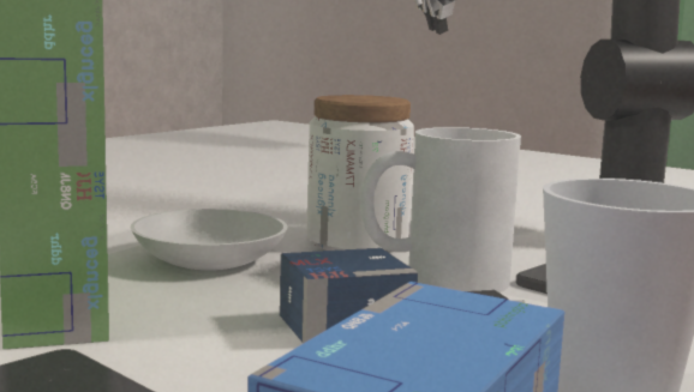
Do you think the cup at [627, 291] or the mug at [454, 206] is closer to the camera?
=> the cup
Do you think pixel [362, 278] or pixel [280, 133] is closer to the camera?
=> pixel [362, 278]
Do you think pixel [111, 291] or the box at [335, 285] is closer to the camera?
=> the box at [335, 285]
